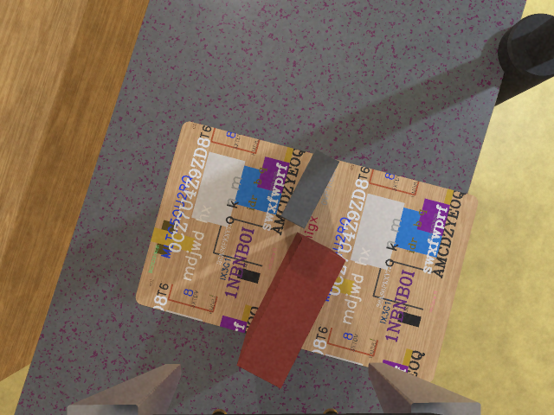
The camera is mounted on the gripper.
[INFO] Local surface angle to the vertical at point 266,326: 90°
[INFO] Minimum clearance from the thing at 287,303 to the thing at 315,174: 1.1 centimetres
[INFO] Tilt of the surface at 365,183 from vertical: 90°
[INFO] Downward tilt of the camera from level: 88°
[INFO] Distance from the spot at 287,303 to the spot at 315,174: 14.0 centimetres
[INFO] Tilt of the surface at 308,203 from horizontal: 0°
